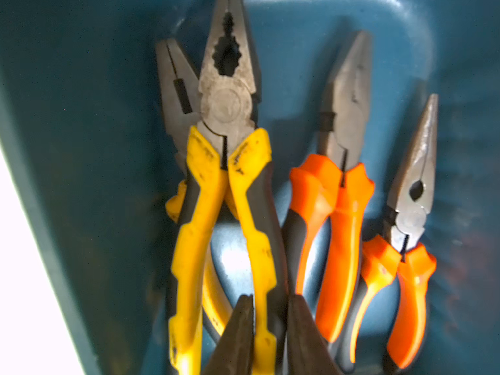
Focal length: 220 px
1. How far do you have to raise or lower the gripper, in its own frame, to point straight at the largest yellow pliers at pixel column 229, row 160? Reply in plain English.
The up/down offset of the largest yellow pliers at pixel column 229, row 160 from the tool axis, in the gripper's frame, is 58mm up.
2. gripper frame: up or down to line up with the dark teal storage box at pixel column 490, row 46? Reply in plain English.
In the gripper frame, the vertical direction toward the dark teal storage box at pixel column 490, row 46 is up.
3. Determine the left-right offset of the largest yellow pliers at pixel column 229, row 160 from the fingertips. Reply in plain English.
Measured sideways from the fingers, the position of the largest yellow pliers at pixel column 229, row 160 is 15mm left.
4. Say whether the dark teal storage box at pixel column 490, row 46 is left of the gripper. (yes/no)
no
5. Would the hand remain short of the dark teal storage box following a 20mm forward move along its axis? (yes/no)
yes
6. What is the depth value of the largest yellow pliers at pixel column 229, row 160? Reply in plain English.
The camera's distance to the largest yellow pliers at pixel column 229, row 160 comes out to 79mm.
